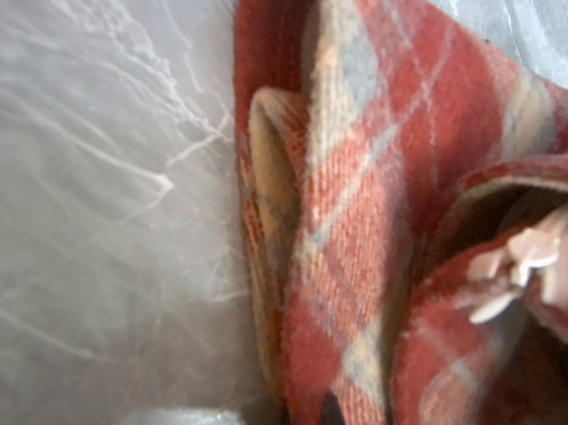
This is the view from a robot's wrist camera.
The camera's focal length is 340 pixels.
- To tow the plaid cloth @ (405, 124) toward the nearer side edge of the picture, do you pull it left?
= no
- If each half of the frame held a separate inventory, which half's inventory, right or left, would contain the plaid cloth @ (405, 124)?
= right
